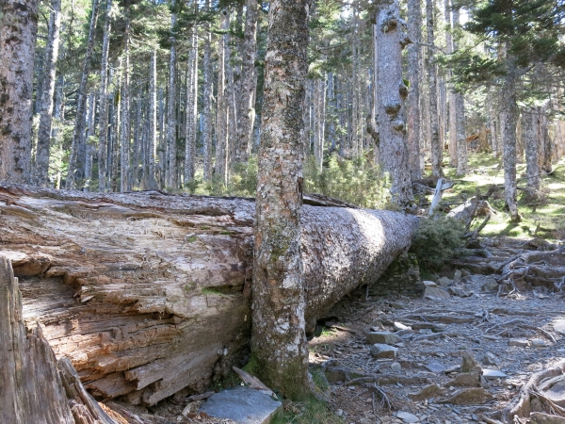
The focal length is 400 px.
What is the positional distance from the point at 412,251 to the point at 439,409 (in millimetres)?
5443

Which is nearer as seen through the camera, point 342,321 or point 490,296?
point 342,321

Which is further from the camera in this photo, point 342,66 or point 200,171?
point 200,171

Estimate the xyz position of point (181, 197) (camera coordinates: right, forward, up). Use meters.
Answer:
(-0.95, 3.77, 0.14)

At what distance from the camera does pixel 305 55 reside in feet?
11.1

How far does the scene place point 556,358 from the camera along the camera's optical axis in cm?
420

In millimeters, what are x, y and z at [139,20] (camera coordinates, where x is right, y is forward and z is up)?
(-7746, 21688, 10404)

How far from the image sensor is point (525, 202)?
16281 millimetres

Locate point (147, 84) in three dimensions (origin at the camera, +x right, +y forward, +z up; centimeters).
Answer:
(-1129, 3338, 1066)

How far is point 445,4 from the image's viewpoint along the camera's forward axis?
2423cm

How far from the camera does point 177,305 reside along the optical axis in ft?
8.79

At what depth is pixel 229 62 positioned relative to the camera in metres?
18.2

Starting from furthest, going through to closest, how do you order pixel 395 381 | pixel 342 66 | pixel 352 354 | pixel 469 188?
pixel 342 66 → pixel 469 188 → pixel 352 354 → pixel 395 381

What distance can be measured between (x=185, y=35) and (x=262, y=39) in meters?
7.53

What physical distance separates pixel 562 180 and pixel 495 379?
65.1 feet

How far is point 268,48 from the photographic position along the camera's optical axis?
3.30 meters

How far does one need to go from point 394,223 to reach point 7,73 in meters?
6.75

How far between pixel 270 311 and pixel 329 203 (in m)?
3.22

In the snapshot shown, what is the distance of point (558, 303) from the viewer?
666cm

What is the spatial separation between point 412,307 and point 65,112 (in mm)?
43186

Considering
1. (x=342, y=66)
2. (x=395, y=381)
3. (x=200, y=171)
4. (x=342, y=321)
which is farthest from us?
(x=200, y=171)

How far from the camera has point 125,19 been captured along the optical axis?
2147 cm

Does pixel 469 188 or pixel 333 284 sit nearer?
pixel 333 284
